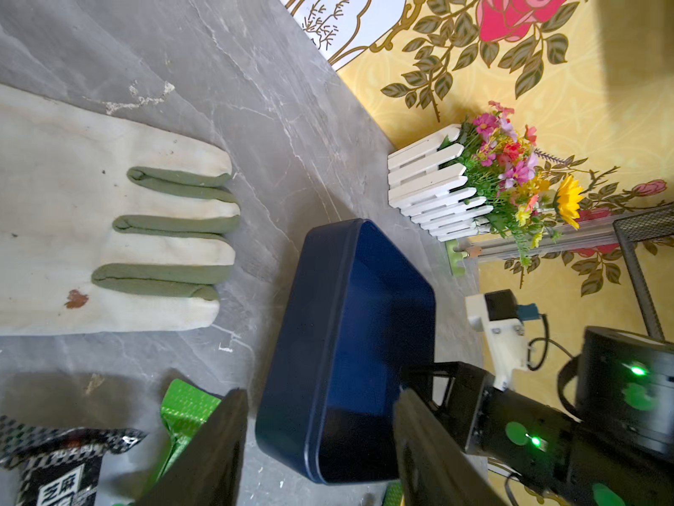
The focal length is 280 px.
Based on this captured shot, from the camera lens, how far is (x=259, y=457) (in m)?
0.235

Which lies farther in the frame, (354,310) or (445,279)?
(445,279)

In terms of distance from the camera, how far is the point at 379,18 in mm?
385

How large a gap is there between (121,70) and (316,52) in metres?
0.275

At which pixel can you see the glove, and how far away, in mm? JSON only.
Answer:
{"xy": [41, 227], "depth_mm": 148}

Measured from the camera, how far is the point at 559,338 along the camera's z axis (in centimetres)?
65.9

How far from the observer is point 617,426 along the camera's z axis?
0.679ft

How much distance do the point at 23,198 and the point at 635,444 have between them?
15.85 inches

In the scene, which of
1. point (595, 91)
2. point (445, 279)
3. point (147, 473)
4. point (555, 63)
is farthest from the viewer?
point (445, 279)

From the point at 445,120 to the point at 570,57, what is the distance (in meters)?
0.169

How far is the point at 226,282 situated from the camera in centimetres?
23.7

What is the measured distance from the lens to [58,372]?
0.152 metres

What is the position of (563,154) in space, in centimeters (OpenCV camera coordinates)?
(40.7, -16.7, 53.8)

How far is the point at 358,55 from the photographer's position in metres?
0.429

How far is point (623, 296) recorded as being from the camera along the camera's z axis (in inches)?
24.52

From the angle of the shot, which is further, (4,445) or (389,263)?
(389,263)

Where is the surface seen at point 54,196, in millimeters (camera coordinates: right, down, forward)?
(-168, -31, 154)

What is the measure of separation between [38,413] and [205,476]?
162 mm
